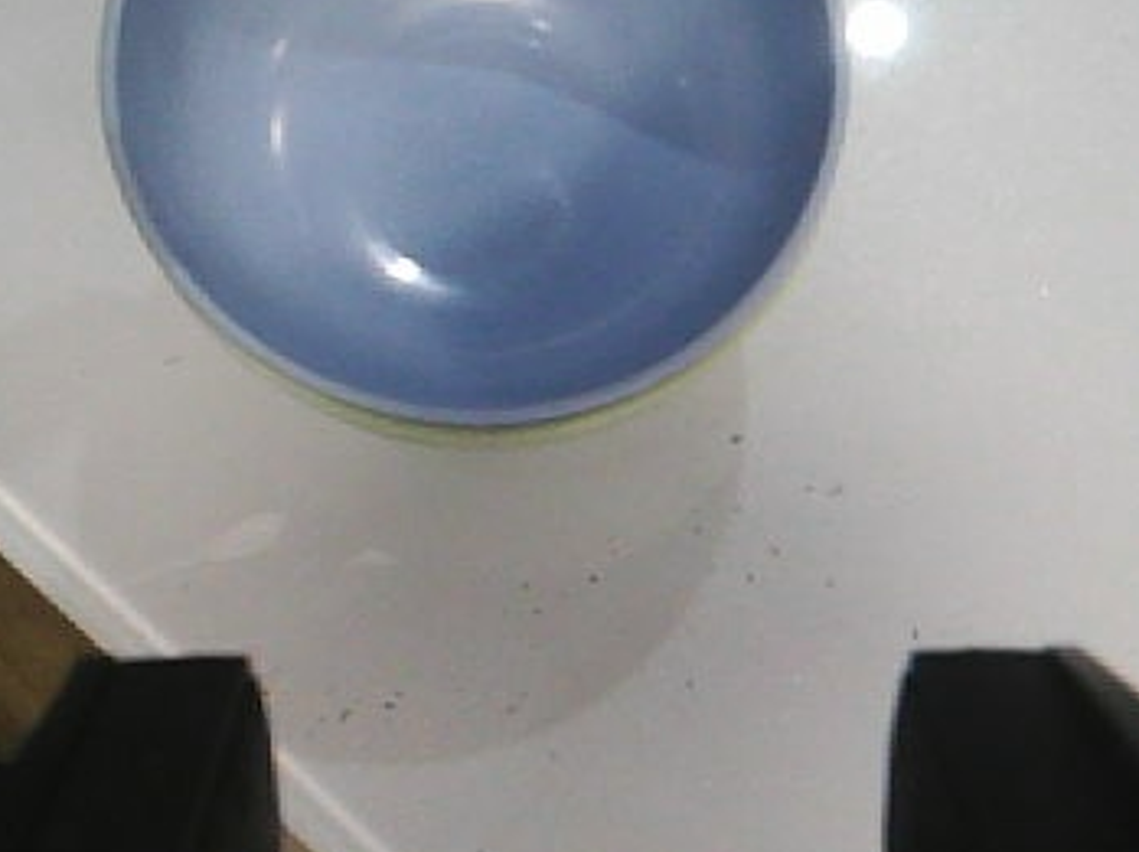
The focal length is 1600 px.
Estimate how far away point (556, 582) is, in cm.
32.9
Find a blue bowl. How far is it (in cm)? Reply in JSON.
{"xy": [471, 50], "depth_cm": 34.6}
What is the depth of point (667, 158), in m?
0.334
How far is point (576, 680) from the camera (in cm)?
32.2
